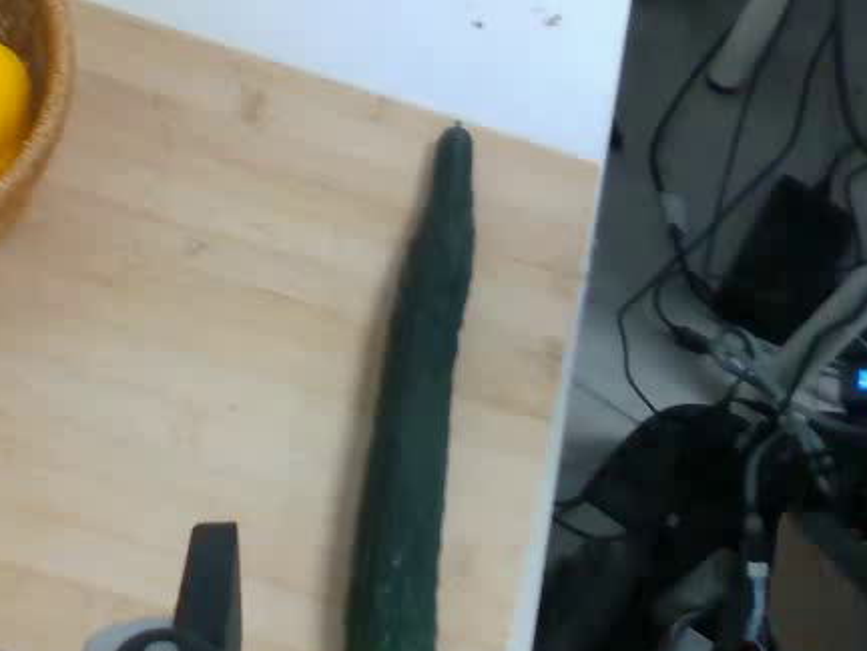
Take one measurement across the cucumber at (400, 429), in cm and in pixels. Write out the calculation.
Physical size ~ 3.4 cm
Edges: (371, 427), (447, 434)
Size in pixels = sqrt((447 - 371)**2 + (434 - 427)**2) = 76 px
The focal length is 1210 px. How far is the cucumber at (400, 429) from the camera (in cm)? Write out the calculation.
Distance from the camera = focal length * physical size / size in pixels = 1210 * 3.4 / 76 = 54.1 cm
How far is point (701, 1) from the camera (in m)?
1.757
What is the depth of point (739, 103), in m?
1.668
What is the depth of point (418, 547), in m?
0.503
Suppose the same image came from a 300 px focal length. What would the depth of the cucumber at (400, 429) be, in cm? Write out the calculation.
Distance from the camera = focal length * physical size / size in pixels = 300 * 3.4 / 76 = 13.4 cm
